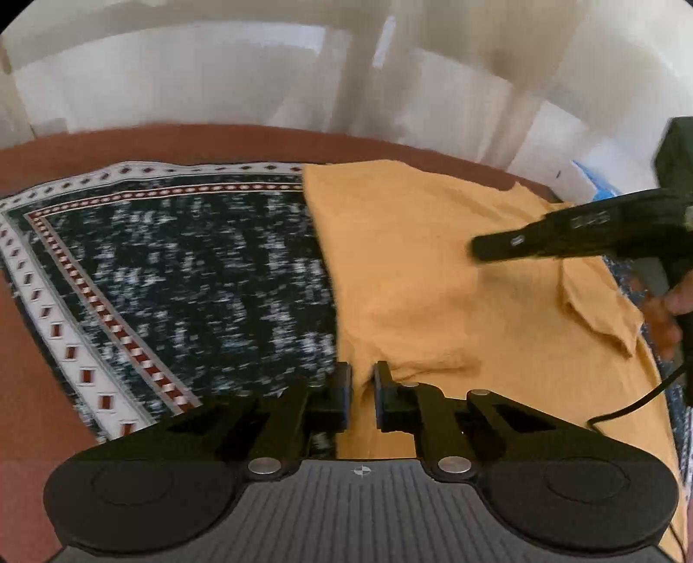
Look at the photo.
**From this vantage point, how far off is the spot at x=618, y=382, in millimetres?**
Measured from the camera, the spot at x=618, y=382 is 210mm away.

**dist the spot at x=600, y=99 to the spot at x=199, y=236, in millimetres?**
The 3D distance between the spot at x=600, y=99 and the spot at x=199, y=236 comes to 479mm.

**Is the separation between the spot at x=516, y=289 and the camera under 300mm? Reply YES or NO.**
YES.

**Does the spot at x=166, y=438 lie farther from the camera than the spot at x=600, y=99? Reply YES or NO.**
NO.

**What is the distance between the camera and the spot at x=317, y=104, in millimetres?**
The estimated depth of the spot at x=317, y=104 from the camera is 289mm.

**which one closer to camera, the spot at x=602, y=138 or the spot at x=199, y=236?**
Comparing the spot at x=602, y=138 with the spot at x=199, y=236, the nearer to the camera is the spot at x=199, y=236.

